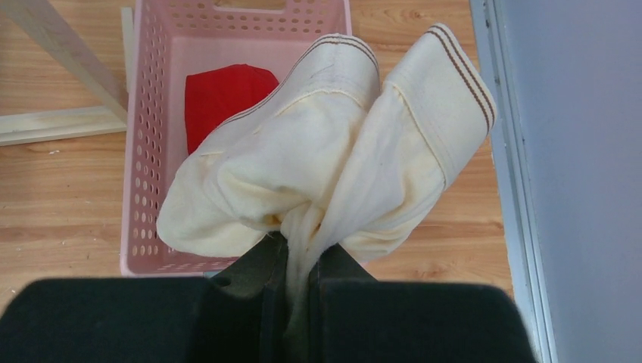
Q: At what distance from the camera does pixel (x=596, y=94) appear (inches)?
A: 15.3
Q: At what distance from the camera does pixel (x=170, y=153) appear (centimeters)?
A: 35.5
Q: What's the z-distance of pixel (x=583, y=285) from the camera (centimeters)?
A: 40.7
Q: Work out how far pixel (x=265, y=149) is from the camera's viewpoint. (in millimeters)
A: 108
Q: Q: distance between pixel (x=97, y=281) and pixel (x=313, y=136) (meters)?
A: 0.080
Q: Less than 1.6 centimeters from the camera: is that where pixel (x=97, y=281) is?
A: no
